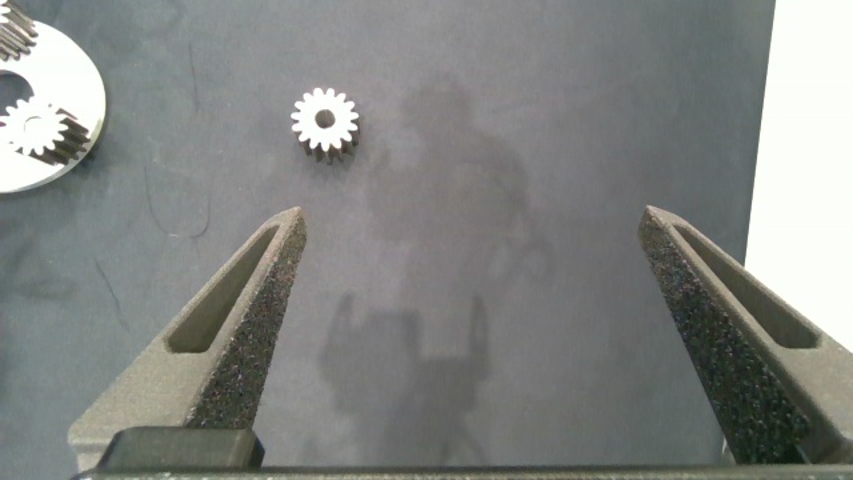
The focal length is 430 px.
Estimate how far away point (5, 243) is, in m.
0.32
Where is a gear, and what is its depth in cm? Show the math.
Pixel: (327, 128)
Endpoints: (312, 94), (341, 152)
Apparent span = √((341 − 312)² + (152 − 94)²) = 65 px
True span ≈ 5.2 cm
Distance = focal length × true span / apparent span = 430 × 5.2 / 65 = 34.4 cm
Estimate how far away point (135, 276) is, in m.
0.33
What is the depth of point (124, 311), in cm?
32.2
